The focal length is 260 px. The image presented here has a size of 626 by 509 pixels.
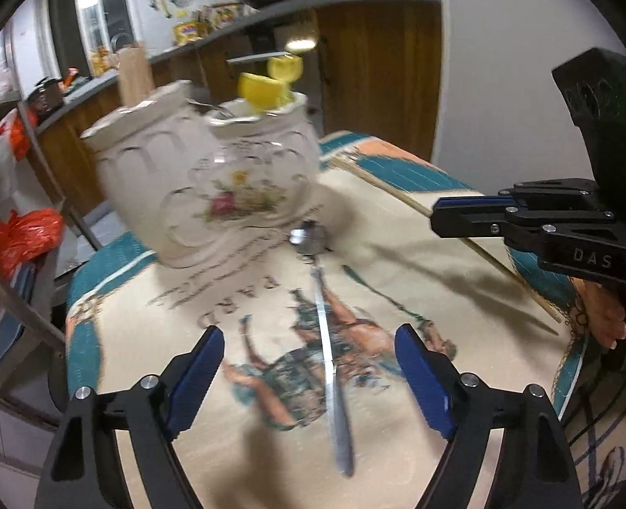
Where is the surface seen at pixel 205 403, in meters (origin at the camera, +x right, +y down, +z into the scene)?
(-0.062, 0.085, 0.120)

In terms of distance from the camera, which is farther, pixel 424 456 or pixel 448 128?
pixel 448 128

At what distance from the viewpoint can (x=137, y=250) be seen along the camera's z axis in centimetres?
21.0

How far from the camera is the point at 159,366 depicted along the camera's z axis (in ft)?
0.443

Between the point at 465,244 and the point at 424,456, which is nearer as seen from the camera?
the point at 424,456

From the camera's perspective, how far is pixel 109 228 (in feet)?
3.757

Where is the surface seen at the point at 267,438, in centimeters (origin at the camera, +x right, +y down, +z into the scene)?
(-2.3, 9.5, 10.6)

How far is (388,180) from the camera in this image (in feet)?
0.817

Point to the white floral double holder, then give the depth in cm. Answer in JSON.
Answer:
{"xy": [210, 177], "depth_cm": 15.5}

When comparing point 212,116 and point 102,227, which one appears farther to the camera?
point 102,227

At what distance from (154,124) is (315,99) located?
72.7 cm

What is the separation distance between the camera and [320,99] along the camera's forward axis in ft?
2.270

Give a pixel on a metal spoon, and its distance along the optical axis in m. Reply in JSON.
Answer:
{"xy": [327, 357], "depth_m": 0.136}

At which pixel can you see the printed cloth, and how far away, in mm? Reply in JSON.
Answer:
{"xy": [269, 449], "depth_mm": 102}

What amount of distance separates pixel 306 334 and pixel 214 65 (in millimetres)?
1486

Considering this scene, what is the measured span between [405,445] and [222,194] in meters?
0.191

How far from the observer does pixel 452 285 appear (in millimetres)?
159

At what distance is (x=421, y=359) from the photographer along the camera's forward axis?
83 millimetres

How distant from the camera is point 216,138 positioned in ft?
0.502

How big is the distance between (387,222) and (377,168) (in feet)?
0.291
